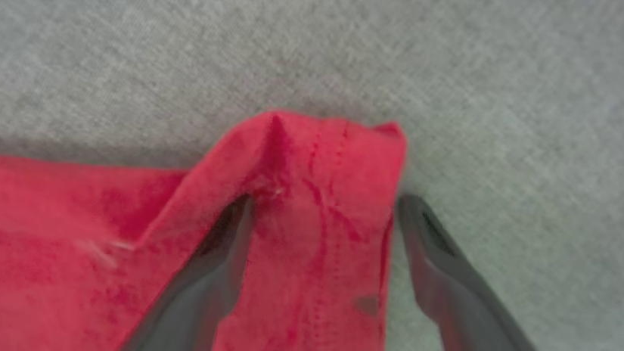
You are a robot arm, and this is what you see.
**Tell me the distance between the camera and point (136, 80). Answer in a sentence.**
In this image, the depth of point (136, 80) is roughly 8.1 cm.

**What's the depth to point (405, 189)? Answer in a sentence.**
In camera coordinates, point (405, 189) has a depth of 9.4 cm.

**Could you estimate how far point (568, 299) is from the camera? Answer in a sentence.**
The distance from the camera to point (568, 299) comes out to 10.8 cm.

**Distance of point (327, 272) from the lens? Answer in a sentence.**
In this image, the depth of point (327, 272) is roughly 10.0 cm.

**Next: depth of point (404, 56) minus depth of point (514, 349). Answer in a sentence.**
Point (404, 56) sits deeper in the scene than point (514, 349), by 2.3 cm.

